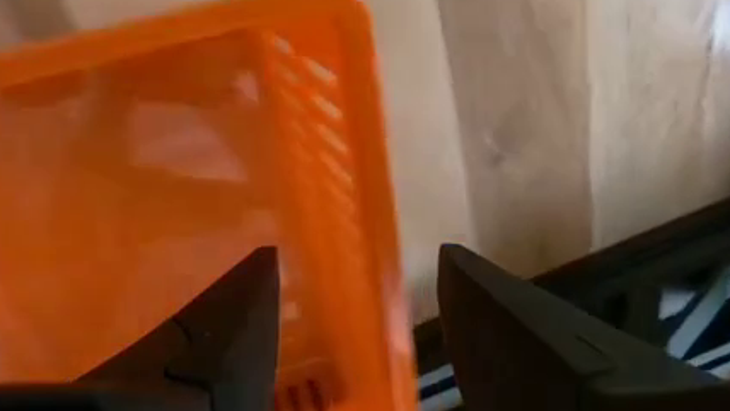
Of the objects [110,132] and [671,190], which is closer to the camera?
[110,132]

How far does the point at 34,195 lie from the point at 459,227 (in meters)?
0.13

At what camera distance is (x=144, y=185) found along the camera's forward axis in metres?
0.14

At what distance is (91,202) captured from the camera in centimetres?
14.0

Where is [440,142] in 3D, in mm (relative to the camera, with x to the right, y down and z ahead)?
(23, -20, 173)

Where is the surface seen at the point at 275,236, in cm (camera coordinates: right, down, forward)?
(-2.6, 0.9, 16.0)

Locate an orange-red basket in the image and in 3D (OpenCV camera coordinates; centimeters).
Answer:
(65,225), at (-8.0, 0.6, 14.1)

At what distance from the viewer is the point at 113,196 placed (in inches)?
5.55

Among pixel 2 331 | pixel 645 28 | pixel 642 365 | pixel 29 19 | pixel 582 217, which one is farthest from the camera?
pixel 582 217

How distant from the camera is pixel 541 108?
178mm

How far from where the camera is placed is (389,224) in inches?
4.02

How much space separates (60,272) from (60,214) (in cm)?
1.9

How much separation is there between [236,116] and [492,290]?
83 mm

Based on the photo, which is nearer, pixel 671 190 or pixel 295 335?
pixel 295 335

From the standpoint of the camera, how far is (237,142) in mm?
143

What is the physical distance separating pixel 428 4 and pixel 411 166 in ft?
0.16

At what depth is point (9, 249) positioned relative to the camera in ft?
0.46

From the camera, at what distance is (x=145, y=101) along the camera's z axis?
0.432 feet
